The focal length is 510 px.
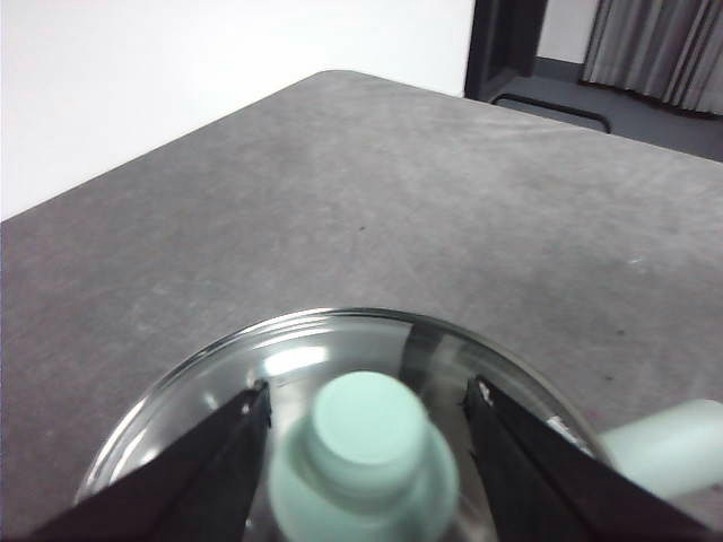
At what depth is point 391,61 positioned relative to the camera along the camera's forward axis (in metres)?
0.992

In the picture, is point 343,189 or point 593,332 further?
point 343,189

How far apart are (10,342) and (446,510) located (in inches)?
14.78

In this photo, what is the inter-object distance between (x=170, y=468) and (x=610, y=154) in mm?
679

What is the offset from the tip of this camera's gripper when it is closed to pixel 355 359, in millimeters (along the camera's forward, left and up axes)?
(87, 7, -7)

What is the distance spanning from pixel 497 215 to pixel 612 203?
5.28 inches

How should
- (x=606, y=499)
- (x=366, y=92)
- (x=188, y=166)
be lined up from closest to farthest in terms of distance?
(x=606, y=499) → (x=188, y=166) → (x=366, y=92)

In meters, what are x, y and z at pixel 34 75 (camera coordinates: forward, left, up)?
(0.470, 0.307, 0.180)

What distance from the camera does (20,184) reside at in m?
0.497

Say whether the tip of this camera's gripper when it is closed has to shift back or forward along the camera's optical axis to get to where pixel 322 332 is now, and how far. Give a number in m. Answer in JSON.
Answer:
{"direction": "forward", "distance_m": 0.089}

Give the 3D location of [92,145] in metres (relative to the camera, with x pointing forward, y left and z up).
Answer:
(0.544, 0.293, 0.133)

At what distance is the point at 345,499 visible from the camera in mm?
126

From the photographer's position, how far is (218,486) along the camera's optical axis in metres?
0.091

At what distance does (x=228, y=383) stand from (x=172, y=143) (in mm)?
506

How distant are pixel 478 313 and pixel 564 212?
192 mm

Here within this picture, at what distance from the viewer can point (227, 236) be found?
1.598ft

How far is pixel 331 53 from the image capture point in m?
0.832

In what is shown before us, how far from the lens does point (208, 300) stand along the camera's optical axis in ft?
1.378

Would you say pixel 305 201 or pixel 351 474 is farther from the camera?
pixel 305 201

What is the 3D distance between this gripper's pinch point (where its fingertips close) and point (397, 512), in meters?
0.032

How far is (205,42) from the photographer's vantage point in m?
0.619

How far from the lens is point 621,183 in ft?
1.944

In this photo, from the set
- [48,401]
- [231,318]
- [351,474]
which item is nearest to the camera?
[351,474]

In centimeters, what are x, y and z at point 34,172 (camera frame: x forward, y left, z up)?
(50.3, 32.8, 9.7)

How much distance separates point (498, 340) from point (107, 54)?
47.3 cm

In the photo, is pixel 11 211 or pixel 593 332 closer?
pixel 593 332

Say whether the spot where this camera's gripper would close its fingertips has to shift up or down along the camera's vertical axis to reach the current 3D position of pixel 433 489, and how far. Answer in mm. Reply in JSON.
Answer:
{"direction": "down", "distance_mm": 27}
